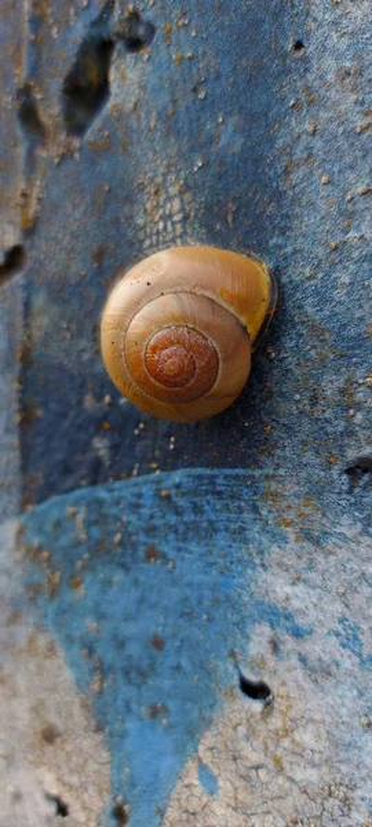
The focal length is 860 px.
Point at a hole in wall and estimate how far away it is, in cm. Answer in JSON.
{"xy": [87, 86], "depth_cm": 10.4}
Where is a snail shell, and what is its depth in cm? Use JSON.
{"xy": [186, 330], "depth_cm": 8.8}
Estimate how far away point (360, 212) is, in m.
0.089
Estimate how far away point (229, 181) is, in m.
0.096
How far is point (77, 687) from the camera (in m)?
0.106
